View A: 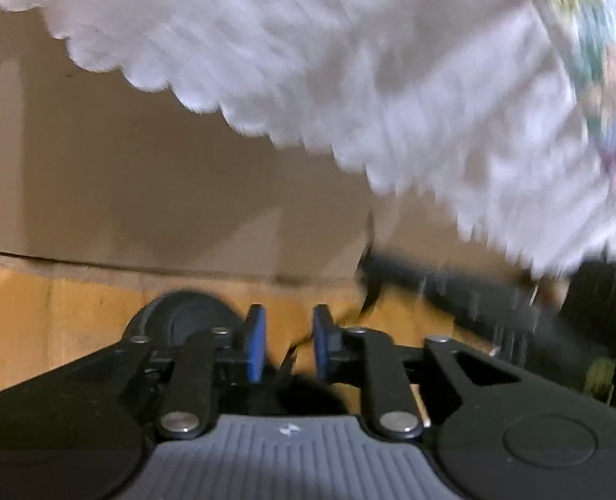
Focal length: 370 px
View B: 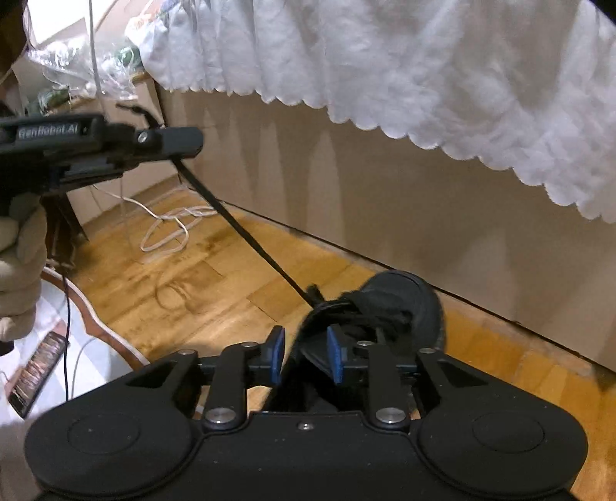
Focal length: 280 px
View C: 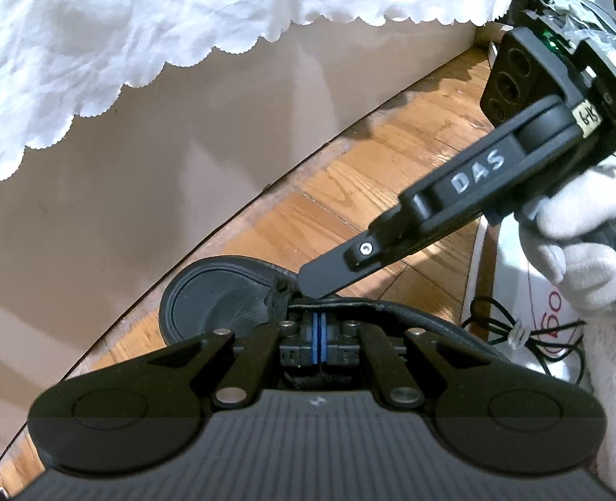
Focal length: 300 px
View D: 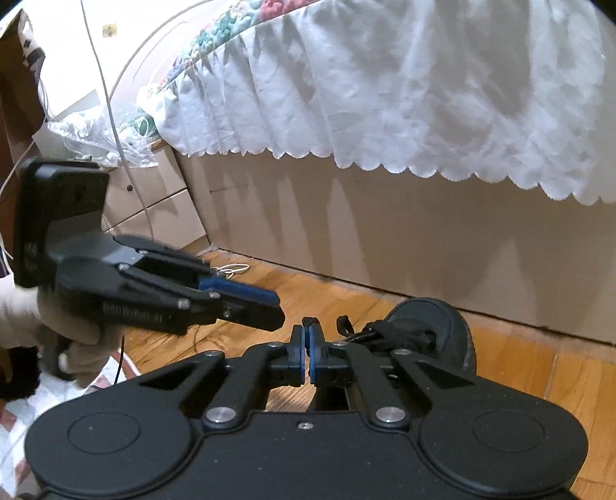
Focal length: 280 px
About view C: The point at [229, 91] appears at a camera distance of 22.1 cm.
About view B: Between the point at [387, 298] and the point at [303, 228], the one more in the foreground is the point at [387, 298].
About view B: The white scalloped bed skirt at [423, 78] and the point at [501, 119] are 8.0 cm apart.
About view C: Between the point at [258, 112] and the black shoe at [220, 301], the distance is 18.2 cm.
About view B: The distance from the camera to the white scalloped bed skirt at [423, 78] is 20.5 cm.
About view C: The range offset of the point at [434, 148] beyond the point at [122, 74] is 23.6 cm.
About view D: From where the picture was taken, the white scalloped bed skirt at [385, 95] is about 26.0 cm away.
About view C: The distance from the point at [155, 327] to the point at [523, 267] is 38.2 cm.
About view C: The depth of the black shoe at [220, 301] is 18.6 cm.
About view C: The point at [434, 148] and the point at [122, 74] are 37.6 cm apart.
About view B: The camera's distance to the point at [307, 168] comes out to 41.7 cm.
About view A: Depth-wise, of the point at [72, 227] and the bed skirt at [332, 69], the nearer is the bed skirt at [332, 69].
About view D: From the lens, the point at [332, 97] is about 28.9 cm away.
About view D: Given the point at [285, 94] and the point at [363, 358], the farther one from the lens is the point at [285, 94].
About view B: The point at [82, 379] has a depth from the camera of 29.3 cm.
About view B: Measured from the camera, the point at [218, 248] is 51.1 cm away.
